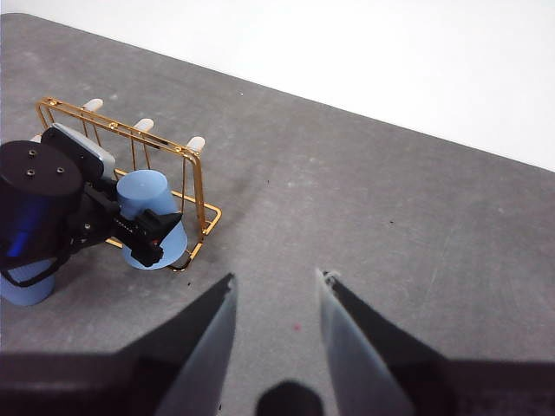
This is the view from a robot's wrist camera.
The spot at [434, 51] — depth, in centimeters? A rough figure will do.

72

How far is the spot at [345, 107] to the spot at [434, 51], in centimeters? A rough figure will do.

21

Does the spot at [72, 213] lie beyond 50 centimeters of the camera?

no

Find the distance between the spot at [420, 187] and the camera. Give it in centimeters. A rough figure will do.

72

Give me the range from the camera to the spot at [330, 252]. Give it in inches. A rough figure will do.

24

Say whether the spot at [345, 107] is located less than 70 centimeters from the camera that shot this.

no

